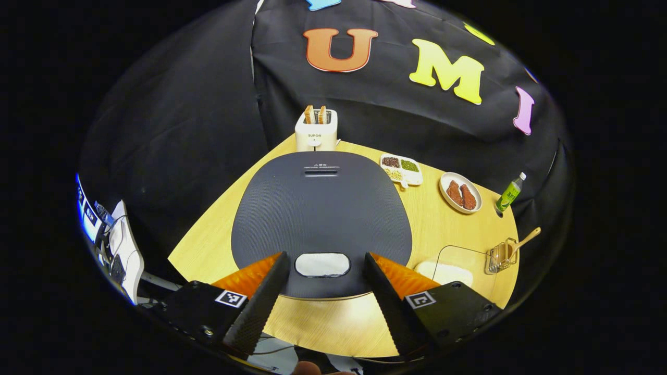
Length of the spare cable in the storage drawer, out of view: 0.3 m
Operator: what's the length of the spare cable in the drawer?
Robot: 0.3 m
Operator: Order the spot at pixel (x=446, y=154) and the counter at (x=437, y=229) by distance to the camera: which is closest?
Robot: the counter at (x=437, y=229)
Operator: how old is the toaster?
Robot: Can't tell the toaster's age from a photo.
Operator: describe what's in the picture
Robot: A wide-angle view over a gripper's two jaws shows a wooden table with a large dark appliance, a white toaster holding bread, a sectioned dish, a bowl of brown food and a green bottle, with colorful letters on a black curtain behind.
